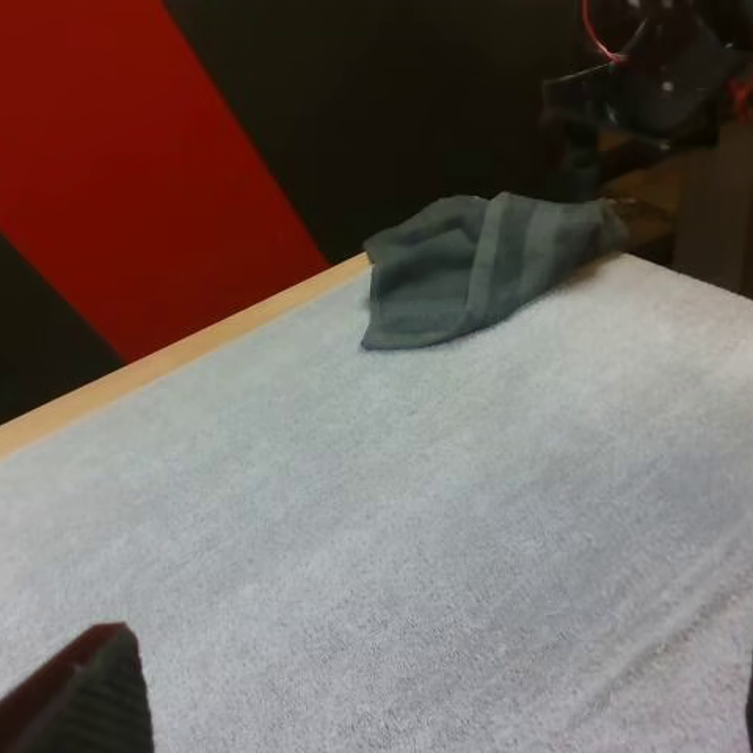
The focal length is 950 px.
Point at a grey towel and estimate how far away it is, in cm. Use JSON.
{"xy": [468, 259], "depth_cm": 89.8}
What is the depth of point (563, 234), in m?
0.87
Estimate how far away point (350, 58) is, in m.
1.23
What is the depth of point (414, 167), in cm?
138.4
